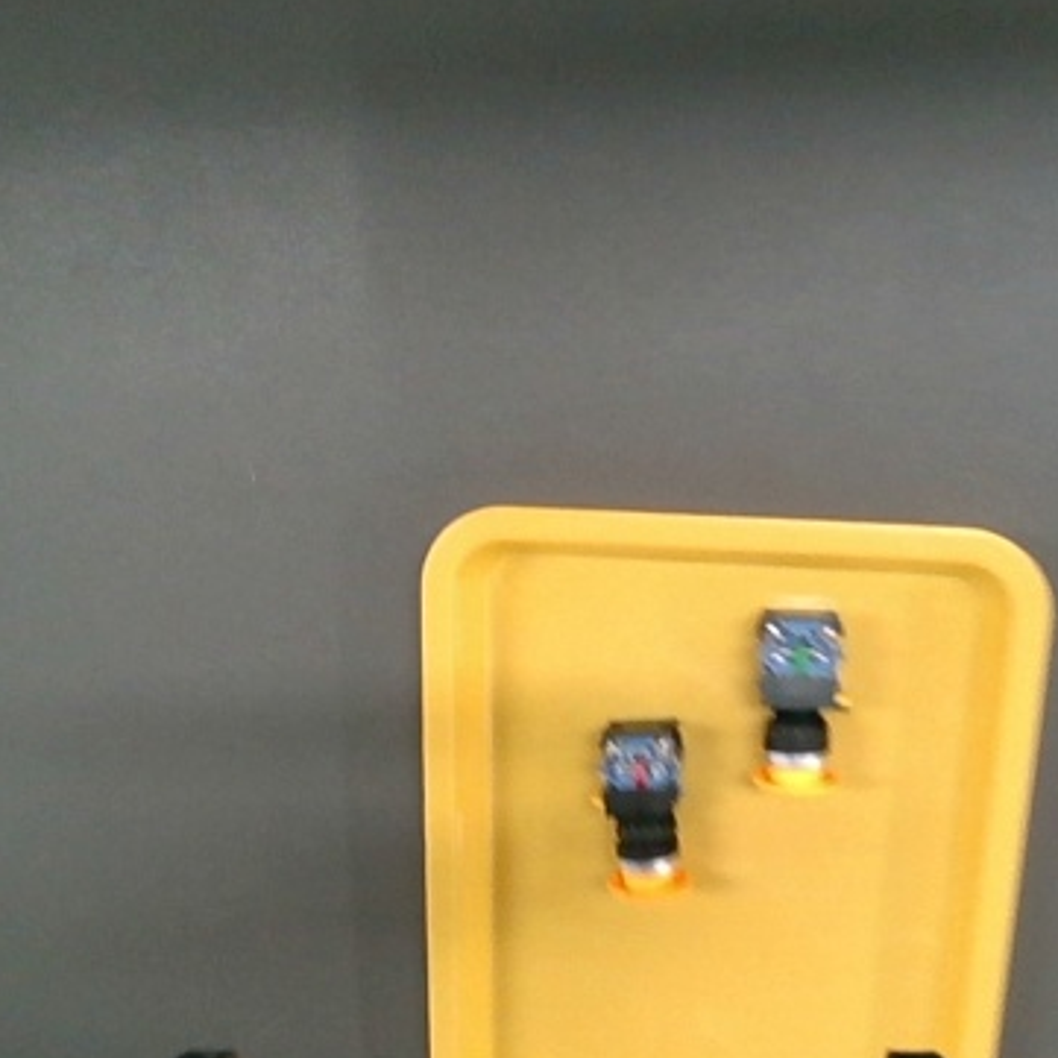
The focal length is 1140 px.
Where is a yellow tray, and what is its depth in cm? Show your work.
Location: (681, 1044)
Opposite edges: (426, 846), (1014, 879)
Apparent size = √((1014 - 426)² + (879 - 846)²) = 589 px
True size ≈ 26.7 cm
Depth = focal length · true size / apparent size = 1140 · 26.7 / 589 = 51.7 cm
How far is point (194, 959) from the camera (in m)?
0.598
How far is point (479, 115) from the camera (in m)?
0.476
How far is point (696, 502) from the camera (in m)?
0.503
